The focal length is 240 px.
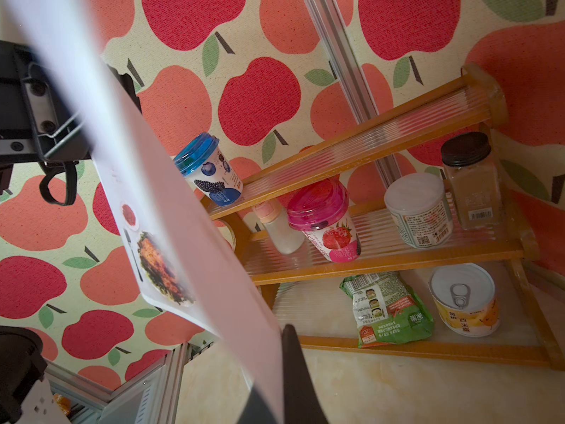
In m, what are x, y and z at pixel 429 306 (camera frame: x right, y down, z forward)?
(0.246, 0.146, 0.405)

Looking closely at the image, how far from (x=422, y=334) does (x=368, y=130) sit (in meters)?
0.30

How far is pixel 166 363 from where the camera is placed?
2.281ft

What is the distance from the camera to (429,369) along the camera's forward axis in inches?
14.10

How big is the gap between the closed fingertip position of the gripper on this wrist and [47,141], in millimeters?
154

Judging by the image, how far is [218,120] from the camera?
0.49 meters

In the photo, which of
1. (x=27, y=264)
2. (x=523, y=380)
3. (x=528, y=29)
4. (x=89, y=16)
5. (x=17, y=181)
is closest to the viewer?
(x=528, y=29)

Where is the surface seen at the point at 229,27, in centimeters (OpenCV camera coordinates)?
(-10.1, -32.5, 43.5)

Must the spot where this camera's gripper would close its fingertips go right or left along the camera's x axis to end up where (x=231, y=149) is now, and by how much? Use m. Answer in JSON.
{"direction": "left", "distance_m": 0.114}

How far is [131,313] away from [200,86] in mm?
574

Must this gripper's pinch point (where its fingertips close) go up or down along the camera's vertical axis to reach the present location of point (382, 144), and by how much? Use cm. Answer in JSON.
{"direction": "up", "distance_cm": 12.7}

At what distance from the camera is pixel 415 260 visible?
1.043 ft

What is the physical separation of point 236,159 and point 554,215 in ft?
1.71

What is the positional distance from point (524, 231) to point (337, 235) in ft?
0.64

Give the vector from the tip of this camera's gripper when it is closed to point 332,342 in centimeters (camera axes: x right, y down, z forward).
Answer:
(9.4, 17.9, 35.5)

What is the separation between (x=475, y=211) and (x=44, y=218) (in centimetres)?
77.0

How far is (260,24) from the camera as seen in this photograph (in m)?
0.44

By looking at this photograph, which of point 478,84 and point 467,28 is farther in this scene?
point 467,28

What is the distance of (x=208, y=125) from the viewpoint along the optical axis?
0.49 metres

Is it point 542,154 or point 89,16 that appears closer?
point 542,154

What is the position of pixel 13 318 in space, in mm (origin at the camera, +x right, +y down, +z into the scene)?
(-659, 242, 578)

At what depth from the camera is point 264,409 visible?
0.206ft

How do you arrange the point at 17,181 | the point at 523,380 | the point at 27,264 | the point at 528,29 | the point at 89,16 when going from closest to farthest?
the point at 528,29 → the point at 523,380 → the point at 89,16 → the point at 17,181 → the point at 27,264

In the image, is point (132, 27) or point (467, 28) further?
point (132, 27)

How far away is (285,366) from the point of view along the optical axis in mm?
77

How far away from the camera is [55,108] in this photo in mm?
122

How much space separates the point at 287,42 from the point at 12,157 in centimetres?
47.2
